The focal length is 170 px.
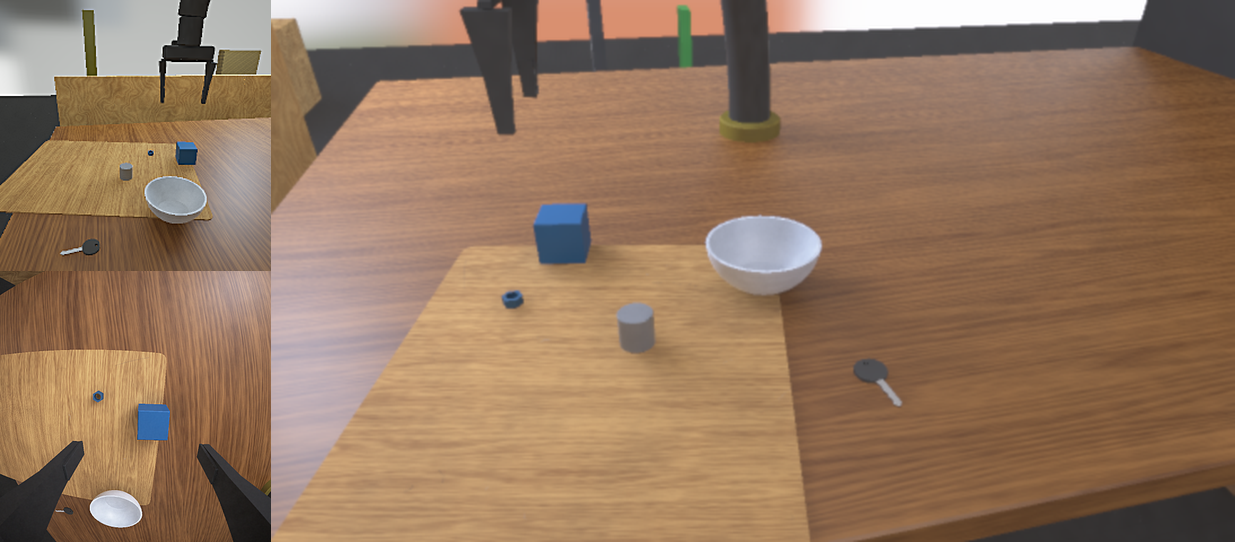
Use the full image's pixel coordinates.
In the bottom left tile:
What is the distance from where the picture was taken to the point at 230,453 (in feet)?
0.95

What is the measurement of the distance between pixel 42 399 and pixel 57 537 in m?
0.47

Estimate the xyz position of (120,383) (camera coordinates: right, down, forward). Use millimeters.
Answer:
(-24, -38, 264)

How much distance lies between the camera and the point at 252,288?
0.683 ft

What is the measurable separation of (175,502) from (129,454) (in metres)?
0.17

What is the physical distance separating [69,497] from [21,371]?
300 millimetres

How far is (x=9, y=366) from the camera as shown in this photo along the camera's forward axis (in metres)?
0.26

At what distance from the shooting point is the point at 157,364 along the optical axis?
254 mm

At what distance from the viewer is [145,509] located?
33.2 cm

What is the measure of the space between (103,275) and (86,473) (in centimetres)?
37.5

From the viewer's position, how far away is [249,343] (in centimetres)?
23.7

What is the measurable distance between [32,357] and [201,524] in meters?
0.56

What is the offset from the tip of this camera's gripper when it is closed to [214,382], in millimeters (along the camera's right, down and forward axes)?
(130, -75, 133)

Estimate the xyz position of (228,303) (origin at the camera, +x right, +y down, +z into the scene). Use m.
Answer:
(0.165, -0.185, 0.222)

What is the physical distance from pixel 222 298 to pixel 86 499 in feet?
1.64

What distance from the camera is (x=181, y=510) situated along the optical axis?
33.1 centimetres

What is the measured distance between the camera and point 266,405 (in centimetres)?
26.2

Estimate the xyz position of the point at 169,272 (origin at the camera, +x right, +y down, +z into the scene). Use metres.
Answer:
(0.056, -0.231, 0.216)

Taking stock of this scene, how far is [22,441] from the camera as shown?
302 mm
